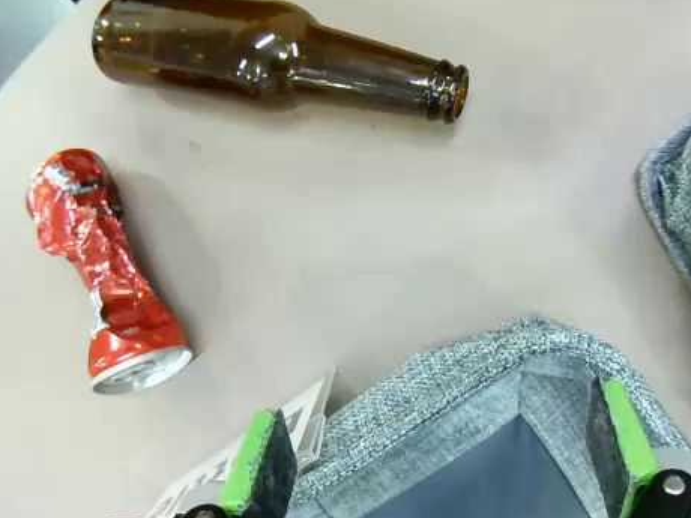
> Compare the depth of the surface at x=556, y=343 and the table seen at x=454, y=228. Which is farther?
My answer is the table seen at x=454, y=228.
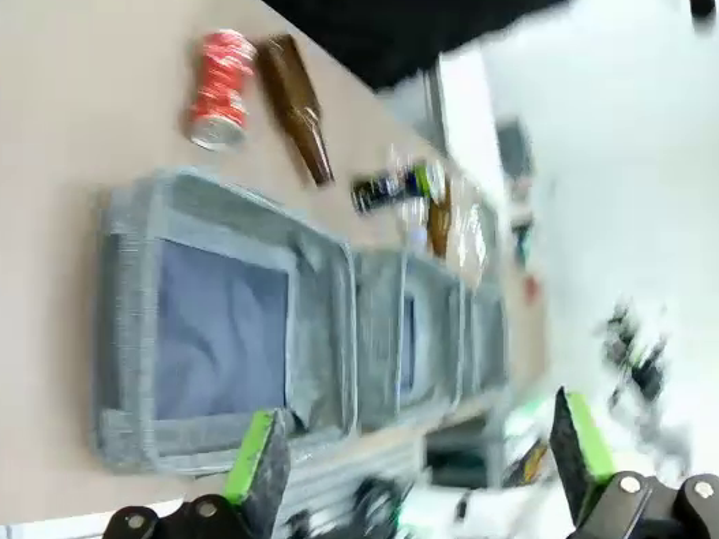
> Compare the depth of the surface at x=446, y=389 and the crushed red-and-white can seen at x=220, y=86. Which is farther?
My answer is the surface at x=446, y=389.
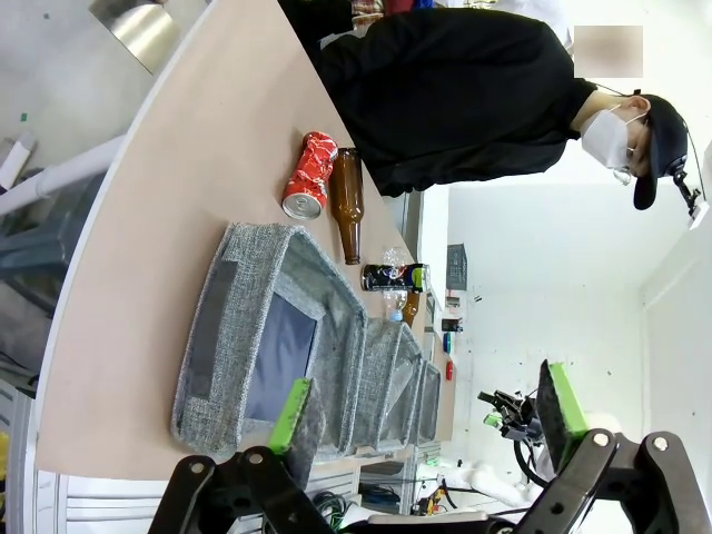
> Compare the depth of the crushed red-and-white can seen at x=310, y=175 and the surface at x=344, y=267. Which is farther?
My answer is the surface at x=344, y=267.
